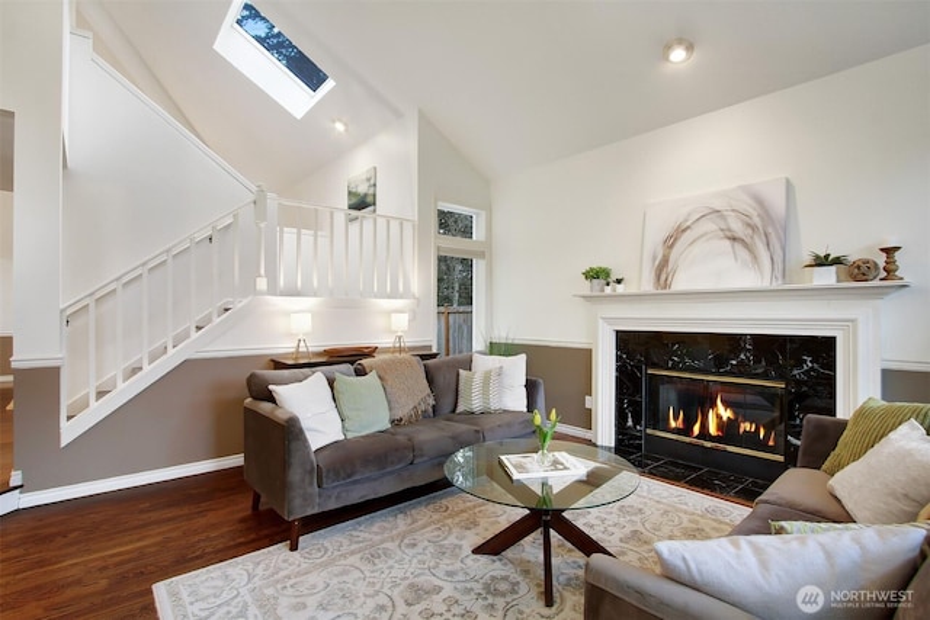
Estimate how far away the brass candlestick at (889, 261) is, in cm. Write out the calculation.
Edges: (890, 245), (891, 281)
True span ≈ 22.4 cm
Span in the image = √((891 − 890)² + (281 − 245)²) = 36 px
Focal length ≈ 450 px
Distance = focal length × true span ÷ span in the image = 450 × 22.4 ÷ 36 = 280.0 cm
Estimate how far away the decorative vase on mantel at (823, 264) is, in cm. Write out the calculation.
Edges: (804, 265), (847, 265)
True span ≈ 29.4 cm
Span in the image = 847 − 804 = 43 px
Distance = focal length × true span ÷ span in the image = 450 × 29.4 ÷ 43 = 307.7 cm
